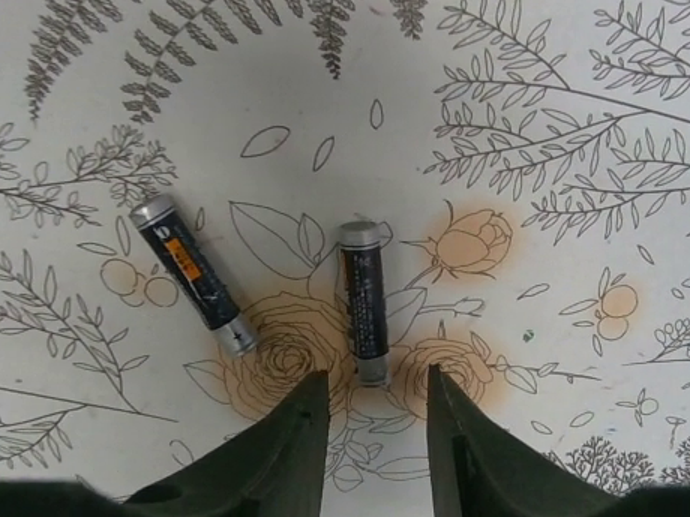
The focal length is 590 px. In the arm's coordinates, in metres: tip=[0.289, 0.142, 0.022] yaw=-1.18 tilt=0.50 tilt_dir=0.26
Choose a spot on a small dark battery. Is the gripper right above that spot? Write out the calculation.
Small dark battery: pixel (158, 219)
Spot straight below the gripper: (376, 375)
Offset right in the image: about -0.048 m
Offset up in the image: about 0.043 m
Image right, in the arm's axes = (cos(yaw), sin(yaw)) = (cos(-1.18), sin(-1.18)) = (0.381, -0.925)
Image up, in the arm's axes = (-sin(yaw), cos(yaw)) = (0.925, 0.381)
Move = offset right * image right + offset up * image up = -0.048 * (0.381, -0.925) + 0.043 * (0.925, 0.381) = (0.021, 0.061) m
Target = tip + move = (0.289, 0.142) + (0.021, 0.061) = (0.310, 0.203) m
Length of the move = sqrt(0.021^2 + 0.061^2) = 0.065 m
Lined up (within 0.02 m)? 0.065 >= 0.02, so no
